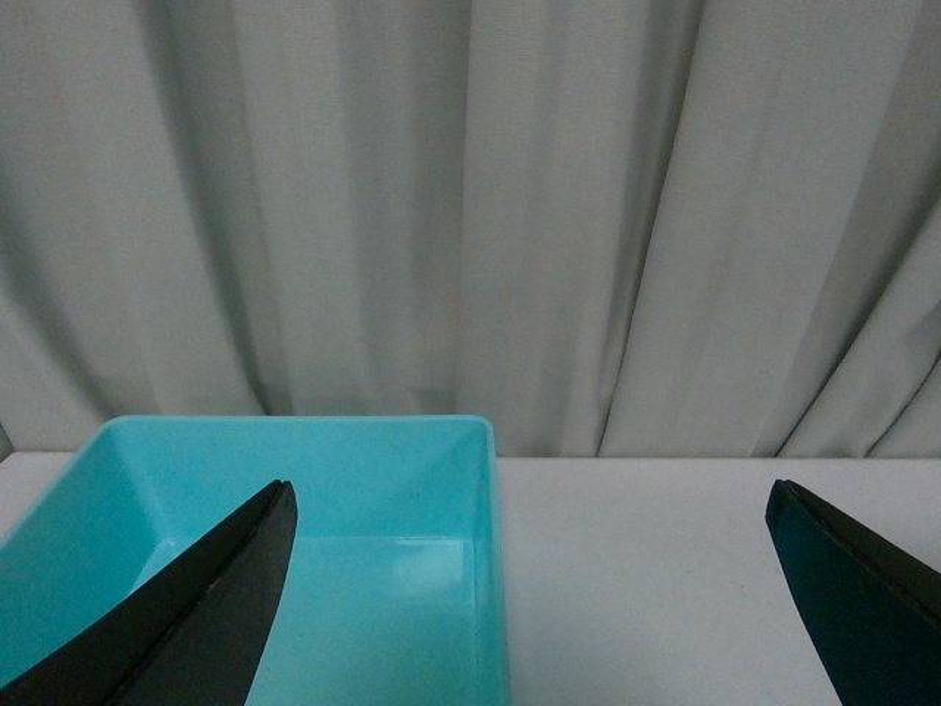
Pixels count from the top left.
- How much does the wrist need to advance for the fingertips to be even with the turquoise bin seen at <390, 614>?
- 16.4 cm forward.
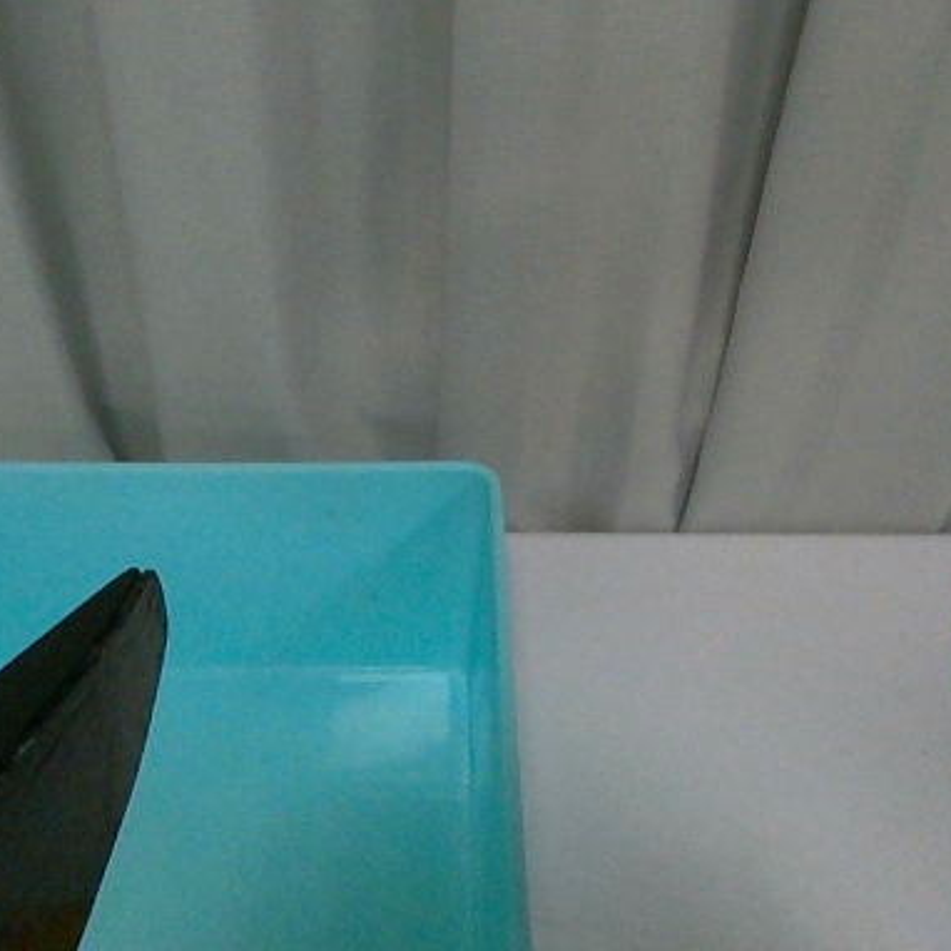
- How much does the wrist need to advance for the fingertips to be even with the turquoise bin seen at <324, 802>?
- 16.0 cm forward.
